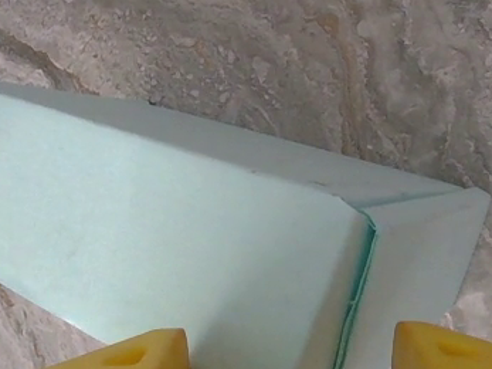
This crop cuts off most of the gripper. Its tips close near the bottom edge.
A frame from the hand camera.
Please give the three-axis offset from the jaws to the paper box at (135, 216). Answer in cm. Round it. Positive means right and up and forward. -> [-3, +1, +3]
